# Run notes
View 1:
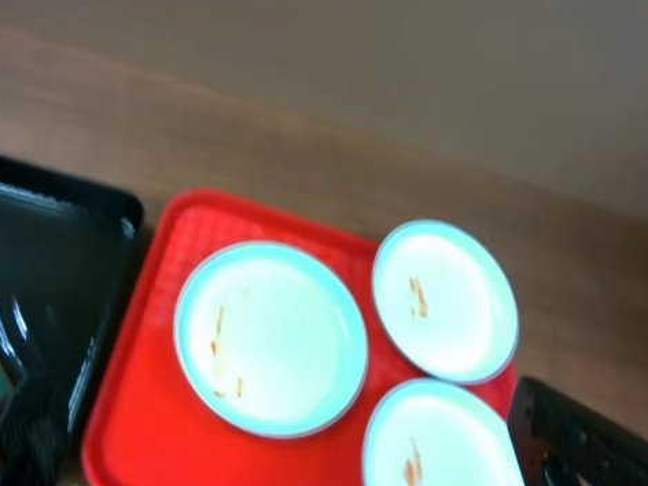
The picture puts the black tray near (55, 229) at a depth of 39.1 centimeters.
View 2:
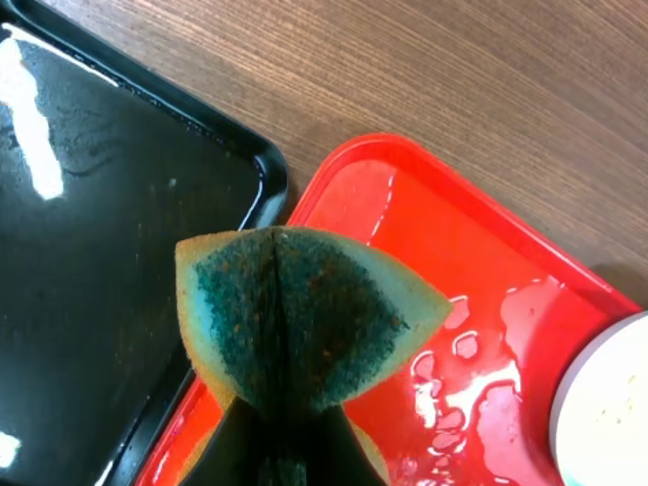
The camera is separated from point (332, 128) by 28.6 centimeters.
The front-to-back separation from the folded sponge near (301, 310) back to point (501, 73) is 23.5 centimeters.
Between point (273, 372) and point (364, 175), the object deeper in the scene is point (364, 175).
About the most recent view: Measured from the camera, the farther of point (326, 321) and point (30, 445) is point (30, 445).
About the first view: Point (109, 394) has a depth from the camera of 33.4 centimeters.
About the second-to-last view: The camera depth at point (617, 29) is 53.9 centimeters.
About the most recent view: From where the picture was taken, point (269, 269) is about 8.4 centimeters away.
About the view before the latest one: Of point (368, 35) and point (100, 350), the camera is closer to point (100, 350).
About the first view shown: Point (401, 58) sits 55.7 centimeters from the camera.
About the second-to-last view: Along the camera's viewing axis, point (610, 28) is 53.7 centimeters out.
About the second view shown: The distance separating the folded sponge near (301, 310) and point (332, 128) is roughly 22.1 centimeters.
